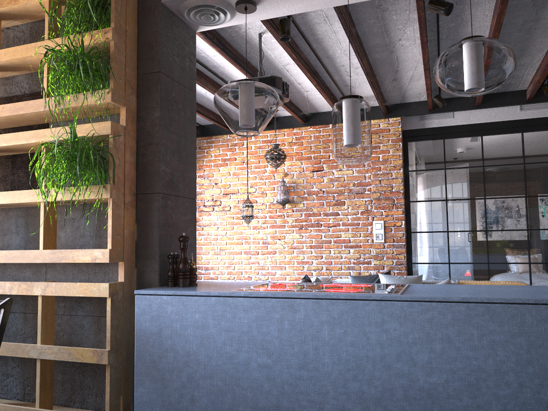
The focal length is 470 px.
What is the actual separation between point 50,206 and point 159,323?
951mm

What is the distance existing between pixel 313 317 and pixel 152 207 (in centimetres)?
109

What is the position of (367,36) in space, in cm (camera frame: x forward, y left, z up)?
(383, -75, 139)

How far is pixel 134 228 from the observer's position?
2574 millimetres

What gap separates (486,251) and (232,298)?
4.25 metres

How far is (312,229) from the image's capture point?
5.99m

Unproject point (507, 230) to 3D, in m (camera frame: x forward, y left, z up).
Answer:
(5.41, -2.65, -0.25)

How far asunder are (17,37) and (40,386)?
6.92ft

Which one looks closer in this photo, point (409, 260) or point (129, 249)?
point (129, 249)

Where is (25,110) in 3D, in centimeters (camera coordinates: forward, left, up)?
(264, 138, 55)

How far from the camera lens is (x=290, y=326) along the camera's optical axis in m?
2.05

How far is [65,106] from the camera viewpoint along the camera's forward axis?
8.36 ft

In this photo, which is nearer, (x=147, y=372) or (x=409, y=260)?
(x=147, y=372)

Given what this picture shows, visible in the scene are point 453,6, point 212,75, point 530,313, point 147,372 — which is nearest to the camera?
point 530,313

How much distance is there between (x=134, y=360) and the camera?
8.29 feet

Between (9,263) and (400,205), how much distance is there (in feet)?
13.7

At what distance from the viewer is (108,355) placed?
2349mm

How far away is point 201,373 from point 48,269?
1.22m

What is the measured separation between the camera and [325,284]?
2.48 m

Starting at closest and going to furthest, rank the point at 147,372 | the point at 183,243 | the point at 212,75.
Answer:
the point at 147,372
the point at 183,243
the point at 212,75

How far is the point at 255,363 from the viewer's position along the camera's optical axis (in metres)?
2.09

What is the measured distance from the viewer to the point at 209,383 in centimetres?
216

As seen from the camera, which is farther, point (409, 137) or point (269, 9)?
point (409, 137)
